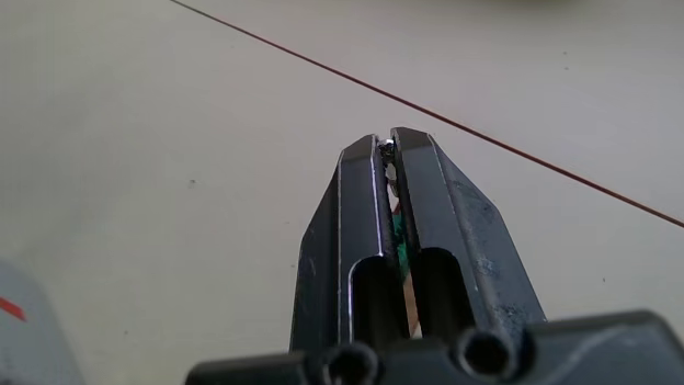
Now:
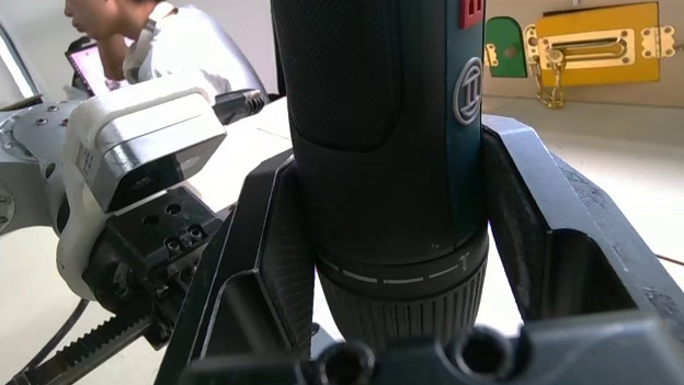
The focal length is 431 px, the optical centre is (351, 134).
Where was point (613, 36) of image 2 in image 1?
out of view
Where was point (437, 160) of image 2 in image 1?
moved
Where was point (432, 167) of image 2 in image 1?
moved
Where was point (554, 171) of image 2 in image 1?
moved
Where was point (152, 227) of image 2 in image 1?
out of view
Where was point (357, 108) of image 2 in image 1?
moved
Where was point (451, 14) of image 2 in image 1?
moved
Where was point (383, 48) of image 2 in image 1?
moved
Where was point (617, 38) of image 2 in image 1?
out of view
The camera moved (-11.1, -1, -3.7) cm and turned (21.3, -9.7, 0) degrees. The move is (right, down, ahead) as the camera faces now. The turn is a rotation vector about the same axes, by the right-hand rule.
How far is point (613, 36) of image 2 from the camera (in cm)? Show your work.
Match in image 1: out of view, so can't triangulate
Depth ≈ 37.3 cm
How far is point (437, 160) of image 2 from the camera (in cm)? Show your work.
Match in image 1: it moved, so can't triangulate
Depth ≈ 7.0 cm
